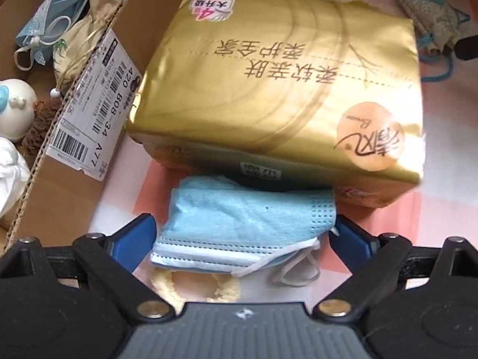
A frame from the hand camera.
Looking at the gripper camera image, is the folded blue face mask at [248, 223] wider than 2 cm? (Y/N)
Y
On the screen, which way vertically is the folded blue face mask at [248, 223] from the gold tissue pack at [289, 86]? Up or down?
down
